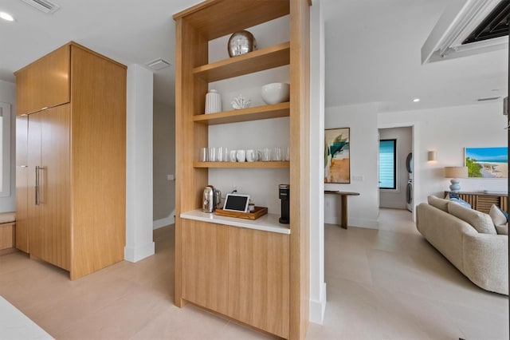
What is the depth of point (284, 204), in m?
1.634
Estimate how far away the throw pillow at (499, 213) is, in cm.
258.0
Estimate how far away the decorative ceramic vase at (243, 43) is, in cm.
184.3
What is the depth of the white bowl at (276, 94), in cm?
171.7
